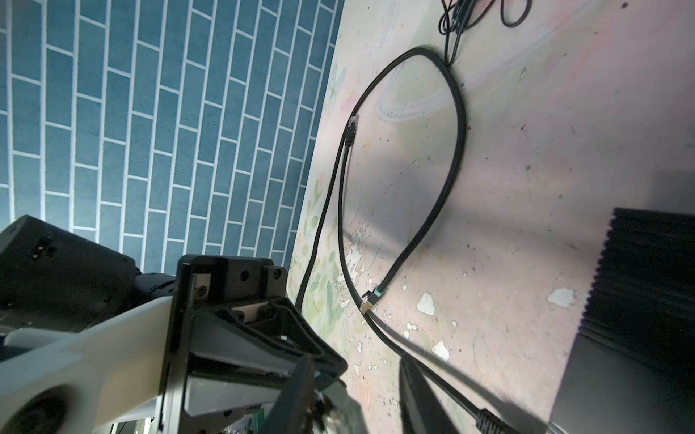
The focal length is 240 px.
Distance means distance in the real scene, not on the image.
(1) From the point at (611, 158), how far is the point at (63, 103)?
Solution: 77.8 centimeters
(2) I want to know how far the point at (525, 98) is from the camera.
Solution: 16.1 centimeters
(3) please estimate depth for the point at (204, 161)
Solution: 57.5 centimeters
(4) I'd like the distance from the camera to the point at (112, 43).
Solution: 46.6 centimeters
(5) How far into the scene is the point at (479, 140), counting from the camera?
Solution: 18.9 centimeters
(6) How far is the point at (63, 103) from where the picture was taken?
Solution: 46.2 centimeters
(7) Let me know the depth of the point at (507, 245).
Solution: 15.9 centimeters
